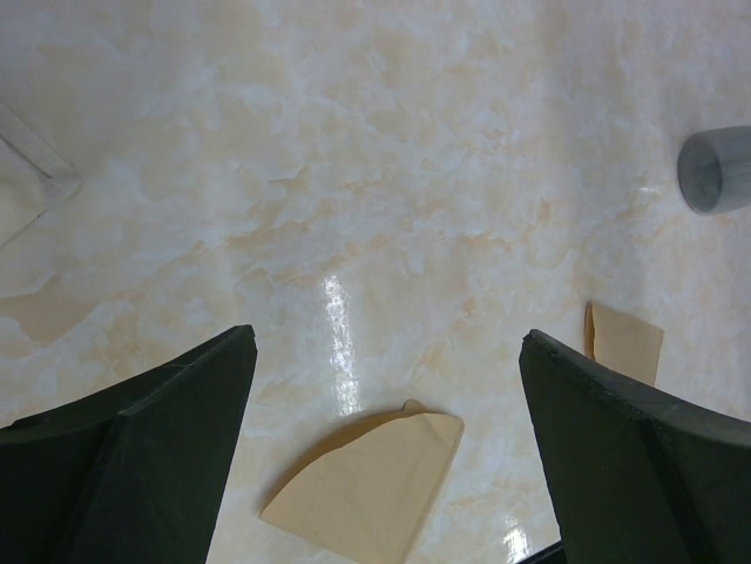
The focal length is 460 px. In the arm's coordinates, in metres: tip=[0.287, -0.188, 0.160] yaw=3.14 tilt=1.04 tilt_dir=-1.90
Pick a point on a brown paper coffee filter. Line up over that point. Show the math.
Brown paper coffee filter: pixel (358, 494)
Where the gripper would land: (272, 334)
Error right in the image ≈ 0.054 m
Error up in the image ≈ -0.102 m
Image right, in the arm's axes = (cos(yaw), sin(yaw)) = (cos(3.14), sin(3.14)) = (-1.000, 0.002)
Image up, in the arm's axes = (-sin(yaw), cos(yaw)) = (-0.002, -1.000)
Move = error right · image right + error up · image up = 0.054 · (-1.000, 0.002) + (-0.102) · (-0.002, -1.000) = (-0.054, 0.102) m
Goal = tip + move = (0.287, -0.188) + (-0.054, 0.102) = (0.233, -0.086) m
Length of the move = √((-0.054)² + 0.102²) = 0.115 m
Already lined up (within 0.02 m)? 0.115 ≥ 0.02, so no
